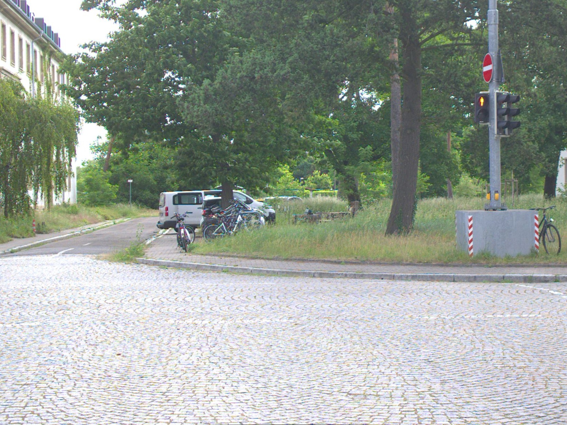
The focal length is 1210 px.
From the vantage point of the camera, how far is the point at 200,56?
143 ft

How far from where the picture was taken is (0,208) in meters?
53.9

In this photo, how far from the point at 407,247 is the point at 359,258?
1.44m

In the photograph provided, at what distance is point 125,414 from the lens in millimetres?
8326

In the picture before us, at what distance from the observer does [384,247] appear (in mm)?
27037

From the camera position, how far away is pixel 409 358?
1116cm

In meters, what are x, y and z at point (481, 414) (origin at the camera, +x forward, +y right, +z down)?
(8.33, 1.36, 1.38)

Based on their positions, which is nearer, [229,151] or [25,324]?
[25,324]

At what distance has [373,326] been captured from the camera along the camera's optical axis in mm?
13837

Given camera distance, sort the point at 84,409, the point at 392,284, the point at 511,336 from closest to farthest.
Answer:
the point at 84,409 → the point at 511,336 → the point at 392,284

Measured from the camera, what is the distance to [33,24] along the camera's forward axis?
72.0 metres

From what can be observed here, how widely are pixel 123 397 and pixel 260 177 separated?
35.3 m

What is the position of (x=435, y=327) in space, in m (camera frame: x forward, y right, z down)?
(13.64, 1.70, 1.29)

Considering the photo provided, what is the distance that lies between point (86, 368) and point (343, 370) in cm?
222

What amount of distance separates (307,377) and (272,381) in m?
0.36

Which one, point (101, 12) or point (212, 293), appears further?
point (101, 12)

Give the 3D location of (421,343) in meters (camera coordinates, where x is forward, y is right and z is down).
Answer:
(12.32, 1.40, 1.32)

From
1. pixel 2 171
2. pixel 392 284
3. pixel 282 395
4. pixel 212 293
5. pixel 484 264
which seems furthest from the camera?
pixel 2 171

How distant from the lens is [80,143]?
5514 cm

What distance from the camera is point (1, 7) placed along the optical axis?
6239cm

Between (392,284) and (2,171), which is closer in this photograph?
(392,284)

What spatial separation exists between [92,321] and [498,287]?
7.51 m

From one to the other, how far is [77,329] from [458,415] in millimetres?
6542
